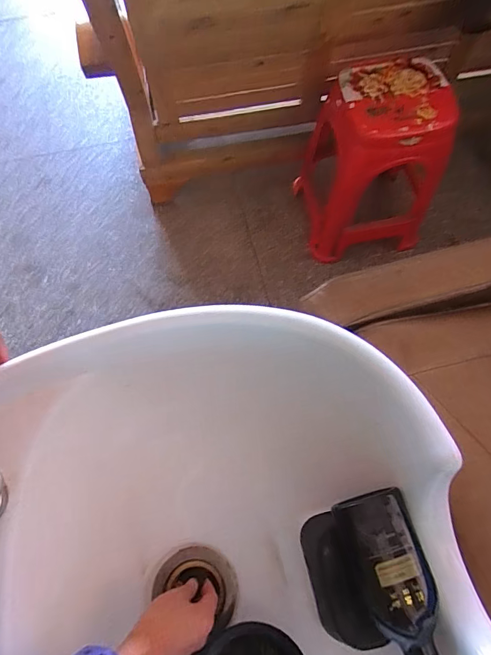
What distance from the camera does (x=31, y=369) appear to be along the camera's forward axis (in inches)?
15.53

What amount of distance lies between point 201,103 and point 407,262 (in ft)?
2.885

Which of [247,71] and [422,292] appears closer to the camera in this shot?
[422,292]

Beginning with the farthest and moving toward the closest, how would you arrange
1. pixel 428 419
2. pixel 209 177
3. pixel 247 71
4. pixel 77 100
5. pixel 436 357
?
pixel 77 100 → pixel 209 177 → pixel 247 71 → pixel 436 357 → pixel 428 419

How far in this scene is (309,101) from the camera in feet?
3.880

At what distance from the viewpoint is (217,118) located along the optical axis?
3.830 feet

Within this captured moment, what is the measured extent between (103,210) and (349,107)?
92.0 centimetres

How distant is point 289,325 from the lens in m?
0.400

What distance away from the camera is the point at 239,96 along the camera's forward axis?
3.660 ft

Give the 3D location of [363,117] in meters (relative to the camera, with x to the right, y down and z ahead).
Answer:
(0.296, -0.530, 0.962)

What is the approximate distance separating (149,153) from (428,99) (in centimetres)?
80.2

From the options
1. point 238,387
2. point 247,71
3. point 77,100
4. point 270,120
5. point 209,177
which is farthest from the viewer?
point 77,100

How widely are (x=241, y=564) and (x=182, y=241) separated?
1069 mm

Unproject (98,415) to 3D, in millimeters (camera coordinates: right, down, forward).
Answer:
(-170, 102, 443)

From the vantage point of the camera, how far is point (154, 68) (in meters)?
1.000

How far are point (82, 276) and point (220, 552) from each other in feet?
3.516

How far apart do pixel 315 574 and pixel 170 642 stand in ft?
0.546

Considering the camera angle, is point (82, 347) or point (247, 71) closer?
point (82, 347)

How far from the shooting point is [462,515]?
42.9 centimetres

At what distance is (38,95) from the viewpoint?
1686 mm

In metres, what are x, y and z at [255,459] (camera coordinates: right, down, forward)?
(0.013, 0.168, 0.486)

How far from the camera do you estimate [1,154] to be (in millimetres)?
1508

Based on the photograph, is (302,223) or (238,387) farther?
(302,223)
